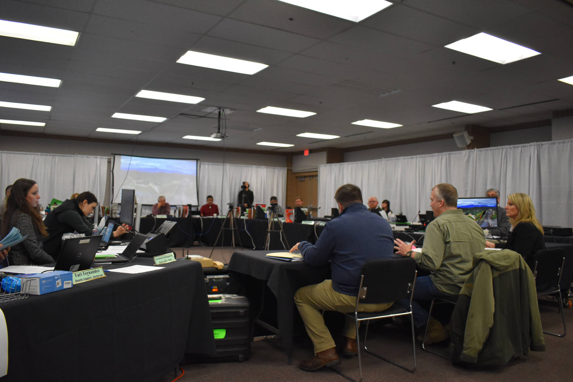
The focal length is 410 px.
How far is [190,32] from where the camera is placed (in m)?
4.07

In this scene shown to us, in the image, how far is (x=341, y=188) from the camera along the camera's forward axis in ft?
9.32

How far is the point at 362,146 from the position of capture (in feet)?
38.6

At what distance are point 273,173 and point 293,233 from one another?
236 inches

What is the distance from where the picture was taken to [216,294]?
3.12m

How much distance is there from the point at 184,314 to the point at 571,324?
144 inches

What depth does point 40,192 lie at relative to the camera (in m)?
10.5

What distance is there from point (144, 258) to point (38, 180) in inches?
371

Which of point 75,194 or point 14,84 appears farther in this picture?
point 75,194

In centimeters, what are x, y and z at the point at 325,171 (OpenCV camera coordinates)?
(116, -58, 1199)

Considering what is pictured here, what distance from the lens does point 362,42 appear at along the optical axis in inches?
166

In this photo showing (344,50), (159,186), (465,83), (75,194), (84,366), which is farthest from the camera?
(159,186)

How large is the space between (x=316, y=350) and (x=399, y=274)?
2.43 feet

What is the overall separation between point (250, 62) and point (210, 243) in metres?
5.46

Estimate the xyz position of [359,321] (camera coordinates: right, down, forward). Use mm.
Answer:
(609, 1082, 3379)

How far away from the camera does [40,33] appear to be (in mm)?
4234

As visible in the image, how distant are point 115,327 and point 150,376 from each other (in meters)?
0.43

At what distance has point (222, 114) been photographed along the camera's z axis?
7.93 metres

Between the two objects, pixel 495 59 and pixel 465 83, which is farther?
pixel 465 83

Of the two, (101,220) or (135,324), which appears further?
(101,220)

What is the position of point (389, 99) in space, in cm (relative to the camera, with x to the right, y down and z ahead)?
(163, -145, 644)

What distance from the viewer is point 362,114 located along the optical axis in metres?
7.59

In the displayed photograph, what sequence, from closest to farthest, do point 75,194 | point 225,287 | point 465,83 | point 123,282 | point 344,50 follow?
point 123,282 → point 225,287 → point 344,50 → point 465,83 → point 75,194
